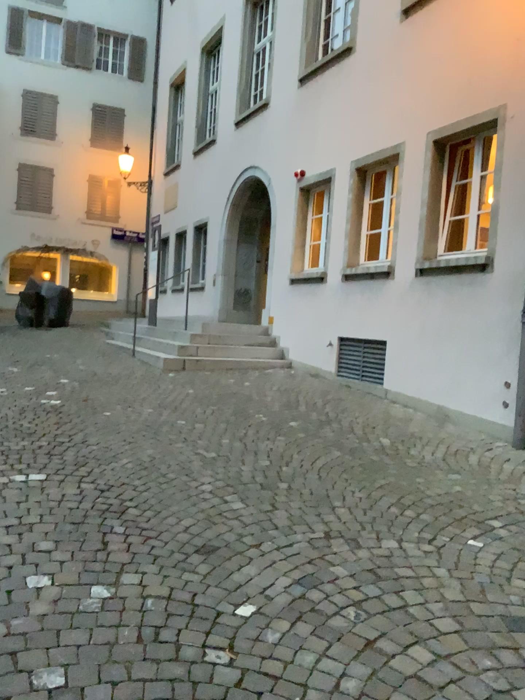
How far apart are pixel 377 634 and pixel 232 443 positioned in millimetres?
2486

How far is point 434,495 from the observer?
12.5 ft

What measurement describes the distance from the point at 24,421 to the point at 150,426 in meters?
1.01

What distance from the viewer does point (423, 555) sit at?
2.95 meters

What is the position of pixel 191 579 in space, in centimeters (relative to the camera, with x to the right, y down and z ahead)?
(-31, 104, 256)

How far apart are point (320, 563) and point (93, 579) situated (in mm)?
1051

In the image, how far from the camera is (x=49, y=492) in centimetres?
337

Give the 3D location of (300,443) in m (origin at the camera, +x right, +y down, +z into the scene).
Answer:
(0.32, 0.82, 4.75)

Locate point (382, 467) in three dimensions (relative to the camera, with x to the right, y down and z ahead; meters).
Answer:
(0.90, 0.92, 4.30)

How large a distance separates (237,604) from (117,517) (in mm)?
1004

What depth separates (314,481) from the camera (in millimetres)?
3930

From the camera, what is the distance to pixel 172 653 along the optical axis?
2.05 meters

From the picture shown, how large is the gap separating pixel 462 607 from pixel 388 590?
0.31 metres

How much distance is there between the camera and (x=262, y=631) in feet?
7.31

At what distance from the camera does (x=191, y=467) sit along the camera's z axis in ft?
13.2

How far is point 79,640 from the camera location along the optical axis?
2.07m

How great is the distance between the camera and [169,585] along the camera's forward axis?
2496 mm
